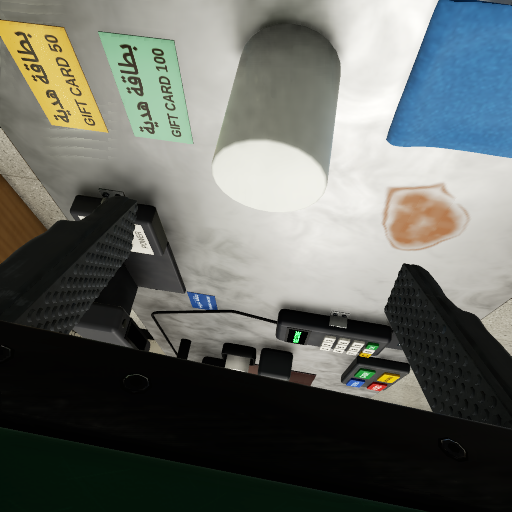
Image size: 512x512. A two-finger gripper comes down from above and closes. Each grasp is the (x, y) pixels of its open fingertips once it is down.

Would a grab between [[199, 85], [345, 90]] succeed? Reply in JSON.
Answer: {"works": false, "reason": "slips"}

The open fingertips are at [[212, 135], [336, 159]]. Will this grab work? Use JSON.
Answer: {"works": true}

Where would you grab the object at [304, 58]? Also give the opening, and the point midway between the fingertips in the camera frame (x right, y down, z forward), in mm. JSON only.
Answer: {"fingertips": [[212, 133], [337, 158]], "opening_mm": 90, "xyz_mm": [14, -78, 316]}

